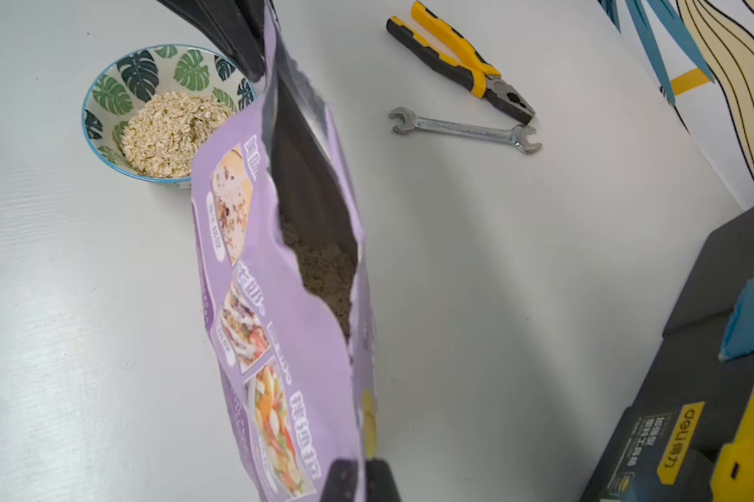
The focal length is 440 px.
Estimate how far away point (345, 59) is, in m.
0.444
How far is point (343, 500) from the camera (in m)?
0.080
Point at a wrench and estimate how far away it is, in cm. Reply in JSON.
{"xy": [412, 122], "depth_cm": 41.5}
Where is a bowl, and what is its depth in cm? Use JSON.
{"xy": [162, 68], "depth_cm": 35.5}
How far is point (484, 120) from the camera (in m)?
0.437
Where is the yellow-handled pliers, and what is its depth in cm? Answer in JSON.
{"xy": [473, 73], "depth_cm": 43.9}
